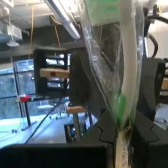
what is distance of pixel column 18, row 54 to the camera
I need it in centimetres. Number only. 475.6
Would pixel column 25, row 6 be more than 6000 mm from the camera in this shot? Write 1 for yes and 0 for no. 0
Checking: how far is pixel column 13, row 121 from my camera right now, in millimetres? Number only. 4759
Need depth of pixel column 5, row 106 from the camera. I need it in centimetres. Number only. 487.8
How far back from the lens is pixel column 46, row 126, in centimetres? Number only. 408.1
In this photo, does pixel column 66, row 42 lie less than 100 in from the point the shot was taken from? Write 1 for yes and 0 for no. 0
